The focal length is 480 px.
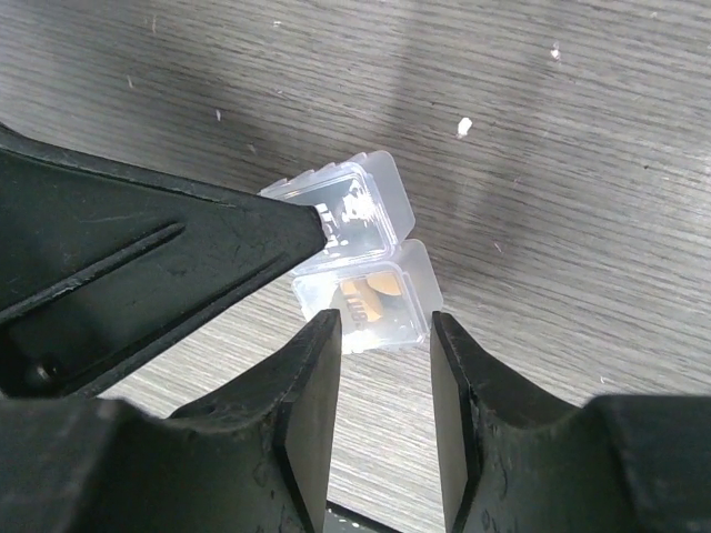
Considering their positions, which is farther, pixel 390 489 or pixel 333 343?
pixel 390 489

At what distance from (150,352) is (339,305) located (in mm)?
51

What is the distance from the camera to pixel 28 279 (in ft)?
0.33

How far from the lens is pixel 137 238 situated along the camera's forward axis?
108mm

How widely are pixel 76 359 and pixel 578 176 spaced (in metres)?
0.12

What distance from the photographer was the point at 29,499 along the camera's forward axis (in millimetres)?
32

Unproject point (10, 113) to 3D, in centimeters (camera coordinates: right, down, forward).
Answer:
(-12.3, -5.5, 18.1)

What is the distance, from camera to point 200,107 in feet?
0.50

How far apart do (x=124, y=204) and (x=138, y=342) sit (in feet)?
0.10

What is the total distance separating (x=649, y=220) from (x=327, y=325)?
0.09 meters

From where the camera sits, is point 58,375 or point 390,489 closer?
point 58,375

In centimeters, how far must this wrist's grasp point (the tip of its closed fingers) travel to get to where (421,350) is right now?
2.4

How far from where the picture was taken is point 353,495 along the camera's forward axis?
21.7 cm

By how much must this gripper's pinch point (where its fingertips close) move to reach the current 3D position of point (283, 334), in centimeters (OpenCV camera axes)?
(-3.5, 0.8, 3.5)

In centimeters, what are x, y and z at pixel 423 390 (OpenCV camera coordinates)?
(2.5, 4.5, 17.3)

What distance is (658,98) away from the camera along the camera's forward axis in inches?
4.13

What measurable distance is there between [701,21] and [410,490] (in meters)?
0.19

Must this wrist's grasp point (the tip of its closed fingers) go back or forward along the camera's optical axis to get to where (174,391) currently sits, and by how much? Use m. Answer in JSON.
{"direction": "forward", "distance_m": 0.078}

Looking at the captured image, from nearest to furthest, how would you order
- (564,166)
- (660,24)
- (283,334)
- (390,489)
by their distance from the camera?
(660,24), (564,166), (283,334), (390,489)

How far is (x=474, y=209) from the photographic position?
0.438ft

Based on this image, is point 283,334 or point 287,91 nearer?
point 287,91

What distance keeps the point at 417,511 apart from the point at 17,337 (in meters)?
0.17

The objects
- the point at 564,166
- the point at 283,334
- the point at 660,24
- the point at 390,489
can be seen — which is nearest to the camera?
the point at 660,24

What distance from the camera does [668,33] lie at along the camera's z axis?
0.10 m

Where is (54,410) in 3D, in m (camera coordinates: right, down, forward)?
(-0.021, 0.010, 0.036)

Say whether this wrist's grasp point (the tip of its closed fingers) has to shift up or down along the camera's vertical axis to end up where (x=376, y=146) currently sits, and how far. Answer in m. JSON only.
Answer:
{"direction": "up", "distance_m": 0.051}

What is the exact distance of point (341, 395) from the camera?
18.8cm
